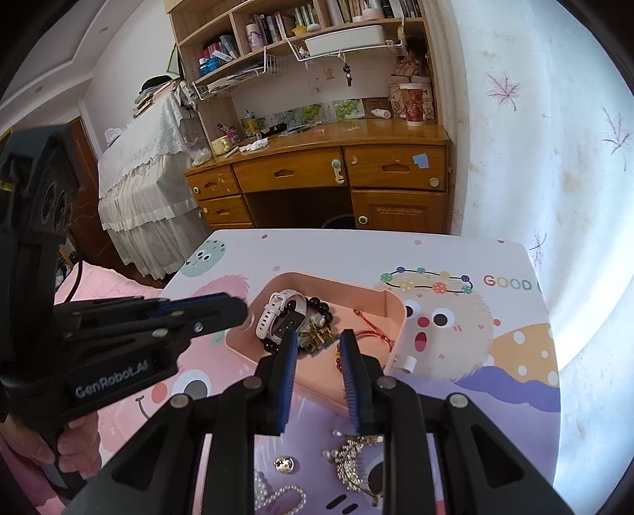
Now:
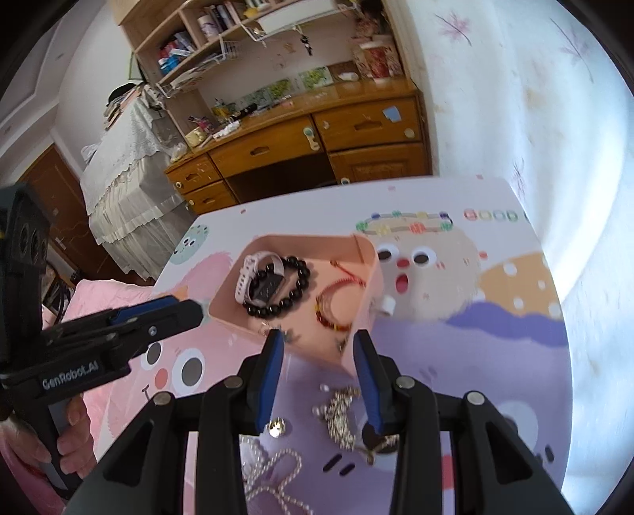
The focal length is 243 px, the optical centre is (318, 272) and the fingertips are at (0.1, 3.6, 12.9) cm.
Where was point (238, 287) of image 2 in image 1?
[261, 322]
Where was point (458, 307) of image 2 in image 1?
[469, 369]
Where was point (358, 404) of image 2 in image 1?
[368, 449]
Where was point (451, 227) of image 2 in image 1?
[470, 291]
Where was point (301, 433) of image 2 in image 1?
[308, 472]
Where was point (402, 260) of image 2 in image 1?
[422, 318]
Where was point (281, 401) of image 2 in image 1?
[291, 441]
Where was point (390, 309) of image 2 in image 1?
[411, 367]
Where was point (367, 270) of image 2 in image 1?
[389, 325]
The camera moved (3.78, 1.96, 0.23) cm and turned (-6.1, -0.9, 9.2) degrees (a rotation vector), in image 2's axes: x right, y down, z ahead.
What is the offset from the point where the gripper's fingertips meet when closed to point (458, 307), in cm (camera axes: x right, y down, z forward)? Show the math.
Match in image 1: (469, 369)
Lens distortion: too large to triangulate
Depth ≈ 21.0 cm
Right of the camera ≈ 13.9 cm
Down from the camera ≈ 3.4 cm
Offset = (right, down, depth) - fingertips = (13.9, 3.4, 21.0) - (0.1, 3.6, 12.9) = (13.8, -0.2, 8.1) cm
If I closed now, would that point be between the fingertips? no
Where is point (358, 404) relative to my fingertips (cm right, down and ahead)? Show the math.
Match in image 1: (368, 449)
Lens distortion: too large to triangulate
Depth ≈ 18.9 cm
Right of the camera ≈ 3.5 cm
Down from the camera ≈ 11.5 cm
Offset = (right, down, depth) - fingertips = (3.5, 11.5, 18.9) - (0.1, 3.6, 12.9) = (3.4, 7.9, 6.0) cm
If I closed now, would that point be between the fingertips? no
